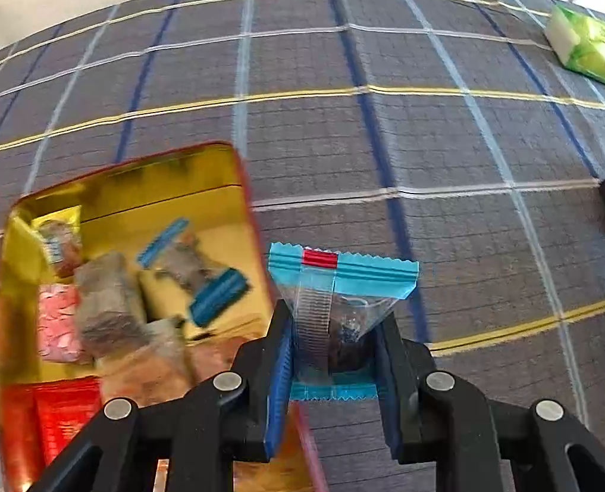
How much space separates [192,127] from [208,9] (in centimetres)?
21.7

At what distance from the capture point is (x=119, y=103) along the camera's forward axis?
0.999 ft

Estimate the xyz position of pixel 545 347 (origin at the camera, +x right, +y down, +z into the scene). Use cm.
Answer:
(15.6, 7.0, 19.5)

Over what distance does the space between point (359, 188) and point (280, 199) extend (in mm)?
55

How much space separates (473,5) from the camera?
0.384 metres

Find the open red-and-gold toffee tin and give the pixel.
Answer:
[243, 195]

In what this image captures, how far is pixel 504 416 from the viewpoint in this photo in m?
0.065

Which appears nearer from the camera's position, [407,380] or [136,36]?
[407,380]

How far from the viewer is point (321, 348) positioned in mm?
102

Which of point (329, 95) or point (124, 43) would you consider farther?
point (124, 43)

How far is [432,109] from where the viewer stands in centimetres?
28.6

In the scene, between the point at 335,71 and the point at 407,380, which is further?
the point at 335,71

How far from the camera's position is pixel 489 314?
0.208 metres

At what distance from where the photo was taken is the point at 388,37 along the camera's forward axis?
0.337 metres

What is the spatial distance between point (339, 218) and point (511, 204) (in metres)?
0.134

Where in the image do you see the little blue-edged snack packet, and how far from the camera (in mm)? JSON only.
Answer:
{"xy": [342, 290], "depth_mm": 96}

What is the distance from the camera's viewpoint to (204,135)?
28.0 cm

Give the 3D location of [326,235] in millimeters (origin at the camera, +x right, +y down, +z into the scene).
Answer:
(16, -7, 237)
